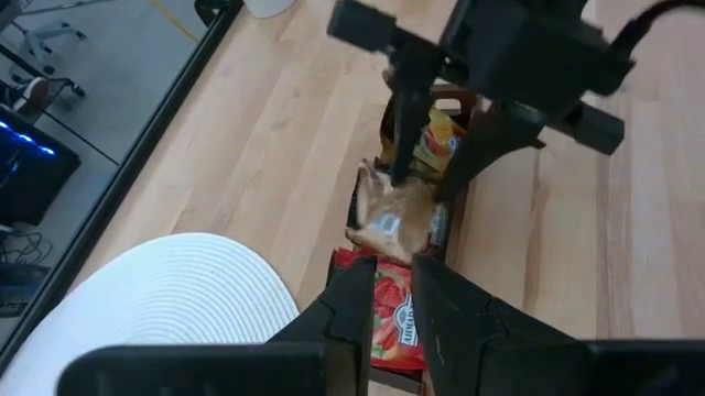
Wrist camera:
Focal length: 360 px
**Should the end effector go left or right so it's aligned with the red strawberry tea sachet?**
Right.

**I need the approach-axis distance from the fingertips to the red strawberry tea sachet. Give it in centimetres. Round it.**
About 8 centimeters.

